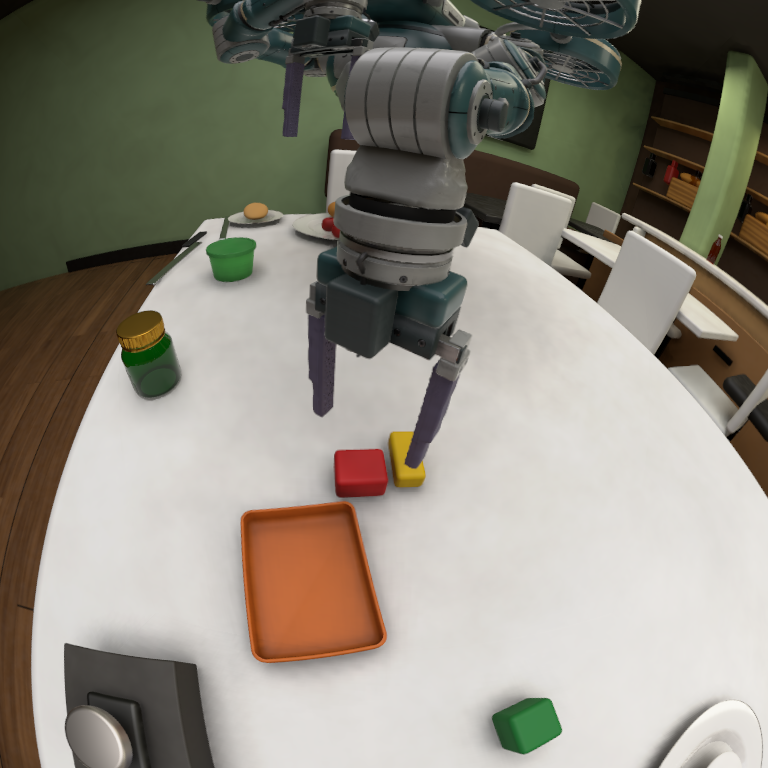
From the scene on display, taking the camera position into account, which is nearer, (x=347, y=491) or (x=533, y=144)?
(x=347, y=491)

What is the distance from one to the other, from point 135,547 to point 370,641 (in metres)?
0.223

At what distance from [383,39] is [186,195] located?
280.5cm

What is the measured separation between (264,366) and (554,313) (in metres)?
0.625

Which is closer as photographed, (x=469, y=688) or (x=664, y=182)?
(x=469, y=688)

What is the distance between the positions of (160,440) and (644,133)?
17.244 ft

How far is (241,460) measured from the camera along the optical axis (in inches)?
12.60

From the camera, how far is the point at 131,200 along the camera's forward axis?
6.802 feet

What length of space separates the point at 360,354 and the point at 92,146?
3485 millimetres

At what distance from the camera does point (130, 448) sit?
0.983 feet

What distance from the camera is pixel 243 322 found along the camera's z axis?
19.79 inches

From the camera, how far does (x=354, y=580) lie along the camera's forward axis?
0.807 ft

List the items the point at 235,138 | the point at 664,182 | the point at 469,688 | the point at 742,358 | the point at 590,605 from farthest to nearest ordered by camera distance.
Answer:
1. the point at 664,182
2. the point at 235,138
3. the point at 742,358
4. the point at 590,605
5. the point at 469,688

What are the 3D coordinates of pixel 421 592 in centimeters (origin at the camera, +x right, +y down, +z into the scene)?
(3.2, 17.6, 24.6)

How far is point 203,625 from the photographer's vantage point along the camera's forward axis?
0.193 m

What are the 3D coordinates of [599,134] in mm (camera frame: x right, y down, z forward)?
(2441, -2826, 2532)

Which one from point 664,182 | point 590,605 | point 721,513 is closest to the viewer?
point 590,605

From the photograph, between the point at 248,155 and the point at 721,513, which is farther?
the point at 248,155

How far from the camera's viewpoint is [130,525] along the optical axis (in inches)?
9.38

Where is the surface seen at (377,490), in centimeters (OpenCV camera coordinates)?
(-0.6, 9.9, 30.3)

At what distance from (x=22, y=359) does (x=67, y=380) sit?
66.2 cm

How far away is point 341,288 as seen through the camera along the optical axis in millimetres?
159

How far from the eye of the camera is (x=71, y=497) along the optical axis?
236 mm
